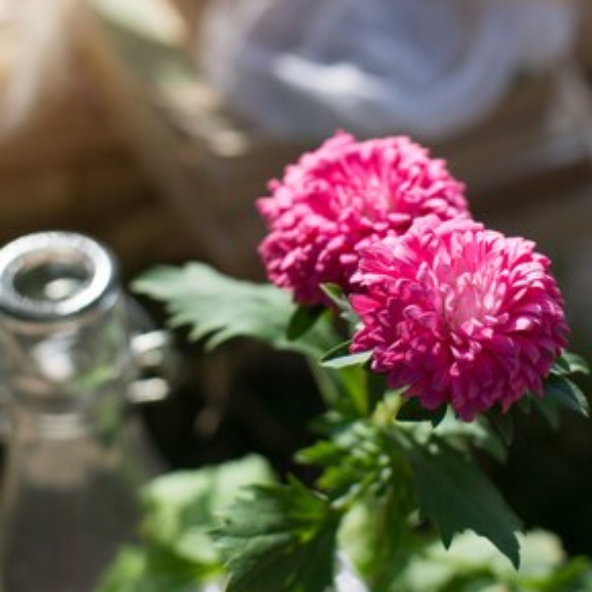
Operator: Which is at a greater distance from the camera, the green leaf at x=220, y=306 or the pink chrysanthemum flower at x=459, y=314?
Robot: green leaf
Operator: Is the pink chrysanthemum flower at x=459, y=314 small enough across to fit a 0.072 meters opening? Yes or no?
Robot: yes
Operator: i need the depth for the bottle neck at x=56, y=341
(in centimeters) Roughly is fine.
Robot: 77
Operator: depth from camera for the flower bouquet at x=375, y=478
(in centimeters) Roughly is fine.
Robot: 69
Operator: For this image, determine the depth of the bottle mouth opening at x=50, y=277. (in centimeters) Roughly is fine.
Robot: 78
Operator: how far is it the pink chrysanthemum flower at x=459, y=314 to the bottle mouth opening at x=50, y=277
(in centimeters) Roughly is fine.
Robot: 21
